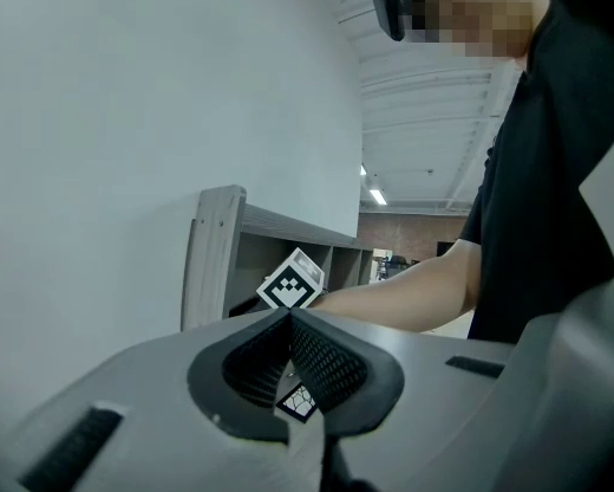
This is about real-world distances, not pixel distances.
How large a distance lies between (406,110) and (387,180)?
2.060m

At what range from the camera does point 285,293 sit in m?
0.242

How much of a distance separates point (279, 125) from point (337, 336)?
538 mm

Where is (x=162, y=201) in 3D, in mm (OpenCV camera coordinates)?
(-244, -69, 238)

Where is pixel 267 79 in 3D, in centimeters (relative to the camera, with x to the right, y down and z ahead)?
(-10.2, -47.0, 37.0)

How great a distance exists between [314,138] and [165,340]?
0.711 meters

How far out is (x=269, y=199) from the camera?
454 mm

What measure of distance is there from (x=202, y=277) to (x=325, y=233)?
0.530 metres

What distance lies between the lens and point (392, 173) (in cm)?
327.1

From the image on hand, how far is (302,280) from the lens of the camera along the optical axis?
0.803 feet

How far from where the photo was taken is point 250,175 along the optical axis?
39.0 cm

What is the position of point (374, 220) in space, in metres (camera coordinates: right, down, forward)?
(1.975, -0.704, 5.023)

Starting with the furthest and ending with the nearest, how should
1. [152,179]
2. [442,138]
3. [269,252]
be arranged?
[442,138], [269,252], [152,179]

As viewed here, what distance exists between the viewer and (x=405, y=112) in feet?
5.503

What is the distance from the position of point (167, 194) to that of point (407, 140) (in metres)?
2.967

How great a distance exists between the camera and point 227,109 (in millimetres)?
299

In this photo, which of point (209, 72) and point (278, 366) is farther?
point (209, 72)

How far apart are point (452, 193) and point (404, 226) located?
1501 millimetres

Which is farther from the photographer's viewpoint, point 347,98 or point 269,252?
point 347,98

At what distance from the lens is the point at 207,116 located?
0.876 ft

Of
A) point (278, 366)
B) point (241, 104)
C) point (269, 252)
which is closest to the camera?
point (278, 366)

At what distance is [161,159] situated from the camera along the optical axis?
0.722 feet

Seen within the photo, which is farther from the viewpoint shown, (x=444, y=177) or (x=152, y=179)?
(x=444, y=177)
